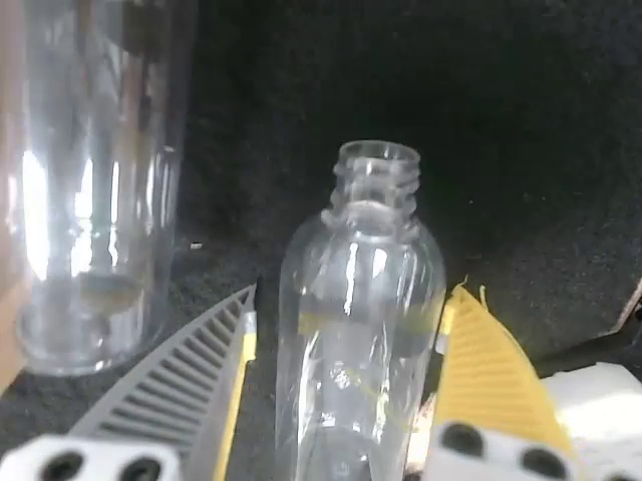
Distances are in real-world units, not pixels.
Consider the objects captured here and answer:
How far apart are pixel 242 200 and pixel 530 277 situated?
0.092 metres

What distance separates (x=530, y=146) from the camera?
126 millimetres

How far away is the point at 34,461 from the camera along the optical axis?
6.9cm

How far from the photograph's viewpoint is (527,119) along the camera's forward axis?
4.87 inches

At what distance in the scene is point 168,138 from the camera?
0.125m

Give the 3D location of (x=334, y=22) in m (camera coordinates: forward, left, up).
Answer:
(0.114, -0.006, 0.053)

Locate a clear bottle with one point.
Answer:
(361,272)

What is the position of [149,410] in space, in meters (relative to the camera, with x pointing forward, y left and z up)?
(0.086, 0.030, -0.033)

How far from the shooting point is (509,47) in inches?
4.60

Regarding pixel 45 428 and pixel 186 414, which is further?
pixel 45 428

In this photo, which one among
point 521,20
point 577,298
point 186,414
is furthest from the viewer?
point 577,298

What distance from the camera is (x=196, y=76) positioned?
0.394 ft

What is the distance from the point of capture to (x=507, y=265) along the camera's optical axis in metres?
0.142

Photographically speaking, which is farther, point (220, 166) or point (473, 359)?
point (220, 166)

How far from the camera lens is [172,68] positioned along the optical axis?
118 mm

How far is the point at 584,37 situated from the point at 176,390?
0.421 feet

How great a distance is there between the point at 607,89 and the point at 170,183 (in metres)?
0.121
